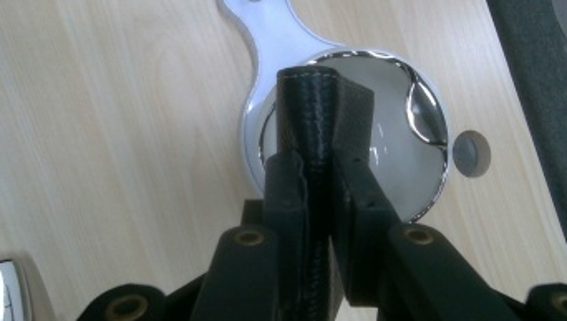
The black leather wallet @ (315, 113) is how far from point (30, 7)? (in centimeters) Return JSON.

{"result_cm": 28.0}

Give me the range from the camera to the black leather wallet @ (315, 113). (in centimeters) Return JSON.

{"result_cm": 10.1}

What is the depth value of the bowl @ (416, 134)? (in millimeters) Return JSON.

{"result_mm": 217}

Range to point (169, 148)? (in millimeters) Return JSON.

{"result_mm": 290}

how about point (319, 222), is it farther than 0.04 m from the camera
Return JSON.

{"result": true}

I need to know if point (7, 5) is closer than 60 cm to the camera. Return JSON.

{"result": true}

